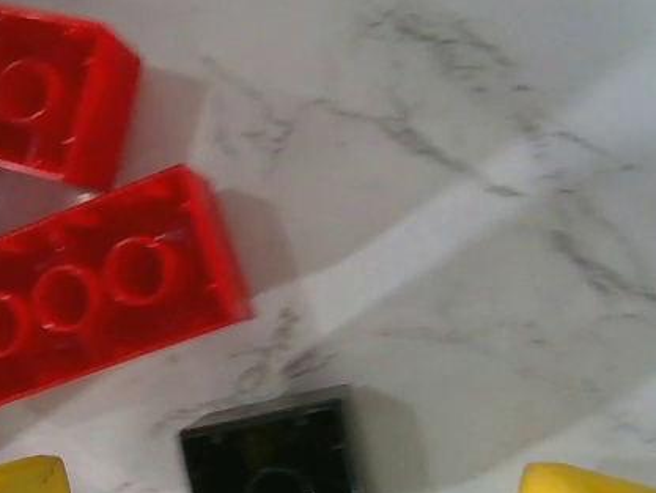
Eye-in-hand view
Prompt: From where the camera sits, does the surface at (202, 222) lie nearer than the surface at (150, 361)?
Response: yes

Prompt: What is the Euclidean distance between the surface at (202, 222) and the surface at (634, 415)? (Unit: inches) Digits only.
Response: 4

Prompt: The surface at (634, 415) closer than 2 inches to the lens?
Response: no

